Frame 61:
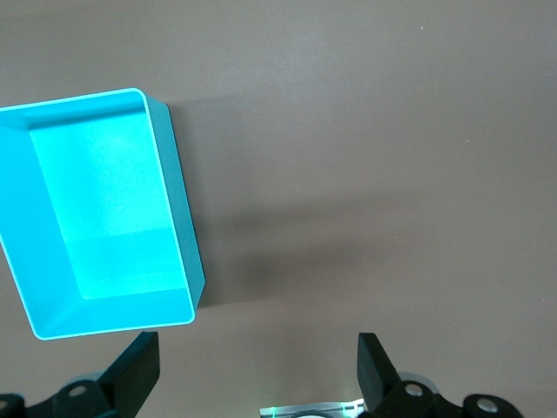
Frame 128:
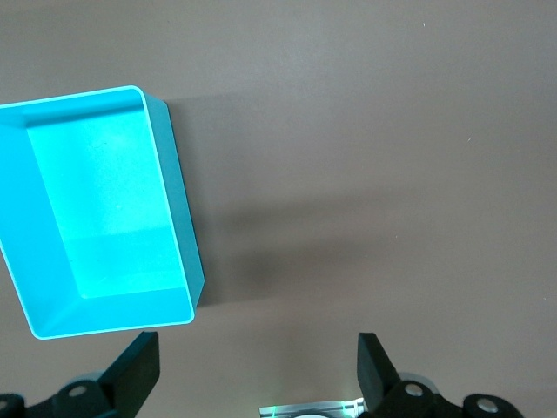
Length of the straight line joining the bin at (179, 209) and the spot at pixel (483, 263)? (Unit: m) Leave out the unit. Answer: 0.486
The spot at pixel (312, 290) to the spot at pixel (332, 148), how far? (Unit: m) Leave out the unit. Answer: 0.234
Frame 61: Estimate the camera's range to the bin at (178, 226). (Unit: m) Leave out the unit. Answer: 0.460
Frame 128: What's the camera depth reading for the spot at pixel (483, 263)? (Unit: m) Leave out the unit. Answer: 0.546
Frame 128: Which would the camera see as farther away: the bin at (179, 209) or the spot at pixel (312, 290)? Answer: spot at pixel (312, 290)
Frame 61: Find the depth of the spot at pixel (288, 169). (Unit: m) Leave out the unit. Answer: 0.519
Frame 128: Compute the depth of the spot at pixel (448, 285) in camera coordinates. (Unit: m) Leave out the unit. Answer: 0.556
